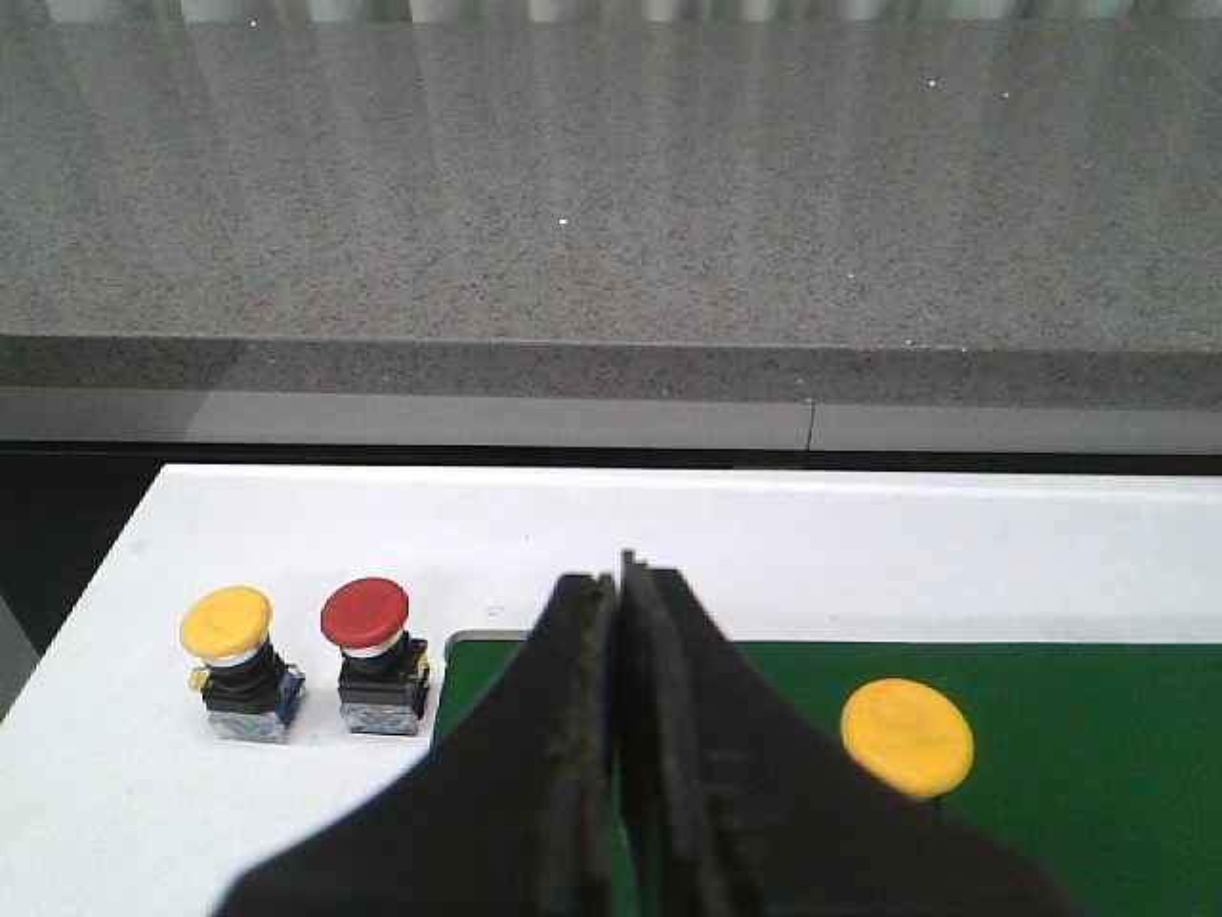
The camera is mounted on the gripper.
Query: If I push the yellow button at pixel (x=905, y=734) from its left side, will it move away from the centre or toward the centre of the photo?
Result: away from the centre
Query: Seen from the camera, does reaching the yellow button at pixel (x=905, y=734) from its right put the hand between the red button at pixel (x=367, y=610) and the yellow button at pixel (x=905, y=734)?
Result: no
